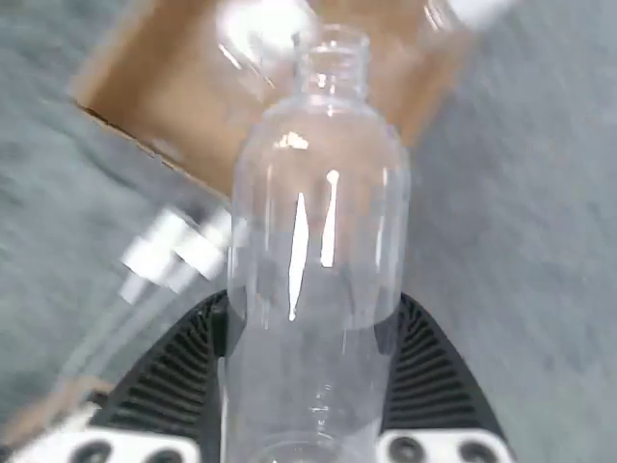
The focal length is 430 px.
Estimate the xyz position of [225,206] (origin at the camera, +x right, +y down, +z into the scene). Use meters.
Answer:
(-0.057, -0.016, 0.269)

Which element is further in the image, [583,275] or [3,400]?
[583,275]

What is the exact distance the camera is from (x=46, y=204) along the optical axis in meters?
0.244

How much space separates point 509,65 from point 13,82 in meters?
0.333

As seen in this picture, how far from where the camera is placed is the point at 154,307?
0.260 m

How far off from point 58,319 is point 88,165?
0.293ft

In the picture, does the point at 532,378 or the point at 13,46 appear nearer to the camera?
the point at 13,46

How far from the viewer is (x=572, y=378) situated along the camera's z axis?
32.8 centimetres

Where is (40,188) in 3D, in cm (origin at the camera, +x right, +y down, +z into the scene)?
(-15.4, -2.5, 24.3)

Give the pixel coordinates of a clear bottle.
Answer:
(318, 222)

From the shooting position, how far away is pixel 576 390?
32.9 centimetres

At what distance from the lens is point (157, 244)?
0.256m

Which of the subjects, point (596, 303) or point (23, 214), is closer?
point (23, 214)

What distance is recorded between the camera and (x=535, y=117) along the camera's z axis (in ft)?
1.107

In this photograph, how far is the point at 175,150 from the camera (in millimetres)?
262

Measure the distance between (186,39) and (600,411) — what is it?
0.397 m

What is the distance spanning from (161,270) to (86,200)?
5.8 centimetres

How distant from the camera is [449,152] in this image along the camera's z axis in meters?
0.314

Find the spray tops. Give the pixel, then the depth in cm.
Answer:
[178,253], 25.4 cm
